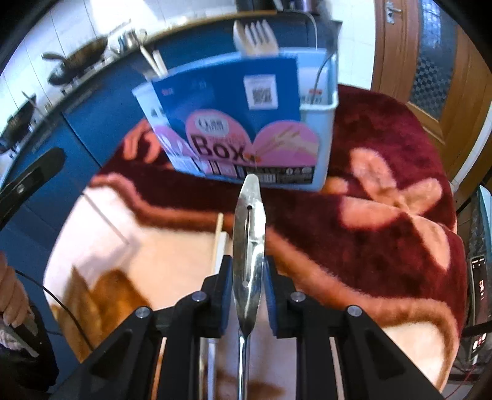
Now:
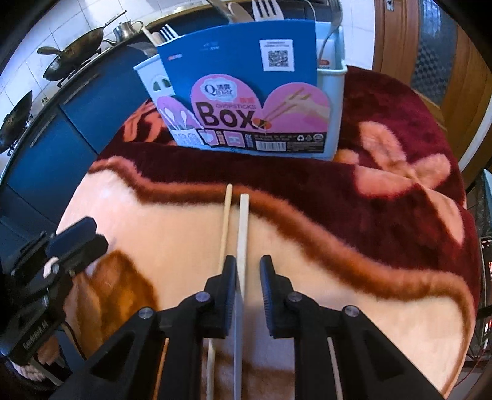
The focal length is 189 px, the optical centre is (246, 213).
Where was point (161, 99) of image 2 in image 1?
[158, 127]
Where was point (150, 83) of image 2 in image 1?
[148, 109]
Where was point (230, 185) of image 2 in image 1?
[221, 214]
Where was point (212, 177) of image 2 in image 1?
[205, 205]
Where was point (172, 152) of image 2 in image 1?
[169, 177]
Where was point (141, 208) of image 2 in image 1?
[139, 230]
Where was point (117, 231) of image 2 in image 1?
[116, 250]
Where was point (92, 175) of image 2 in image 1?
[92, 190]
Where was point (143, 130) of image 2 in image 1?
[142, 149]
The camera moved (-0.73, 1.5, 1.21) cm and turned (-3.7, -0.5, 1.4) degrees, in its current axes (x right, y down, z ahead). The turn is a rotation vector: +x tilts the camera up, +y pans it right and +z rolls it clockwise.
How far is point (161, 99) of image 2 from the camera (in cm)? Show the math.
In image 1: (158, 127)
Lens distortion: too large to triangulate
Depth by eye: about 14.7 cm
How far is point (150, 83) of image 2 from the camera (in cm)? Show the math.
In image 1: (148, 109)
Lens distortion: too large to triangulate
Depth by eye: about 13.7 cm
